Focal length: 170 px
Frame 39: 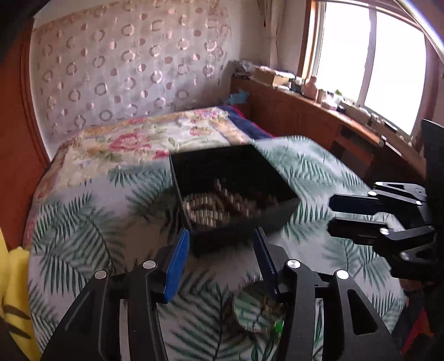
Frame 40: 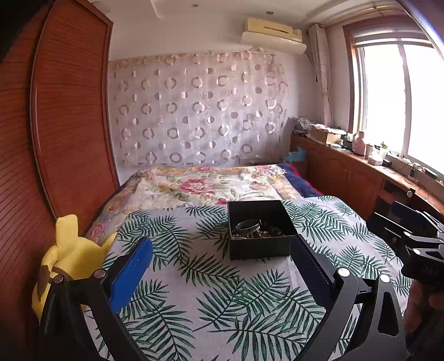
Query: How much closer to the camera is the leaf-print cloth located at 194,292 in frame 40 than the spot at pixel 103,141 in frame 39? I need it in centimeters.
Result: 64.7
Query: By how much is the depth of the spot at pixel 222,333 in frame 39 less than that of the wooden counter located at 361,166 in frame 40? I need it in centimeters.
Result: 96.8
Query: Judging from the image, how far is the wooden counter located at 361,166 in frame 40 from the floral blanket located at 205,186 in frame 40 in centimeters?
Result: 132.1
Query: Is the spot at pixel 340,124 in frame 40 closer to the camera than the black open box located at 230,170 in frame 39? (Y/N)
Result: N
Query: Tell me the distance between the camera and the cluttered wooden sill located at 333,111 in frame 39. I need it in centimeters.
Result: 109.4
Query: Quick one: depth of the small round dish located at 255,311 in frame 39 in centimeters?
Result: 13.6
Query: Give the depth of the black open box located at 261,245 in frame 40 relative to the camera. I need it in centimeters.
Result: 28.6
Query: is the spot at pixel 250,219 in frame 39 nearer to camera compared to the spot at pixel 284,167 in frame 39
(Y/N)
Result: Y
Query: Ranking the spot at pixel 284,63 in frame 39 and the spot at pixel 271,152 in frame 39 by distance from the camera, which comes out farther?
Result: spot at pixel 284,63 in frame 39
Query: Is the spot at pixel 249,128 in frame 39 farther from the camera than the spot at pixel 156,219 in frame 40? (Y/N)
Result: Y
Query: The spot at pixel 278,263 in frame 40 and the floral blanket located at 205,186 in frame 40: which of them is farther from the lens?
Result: floral blanket located at 205,186 in frame 40
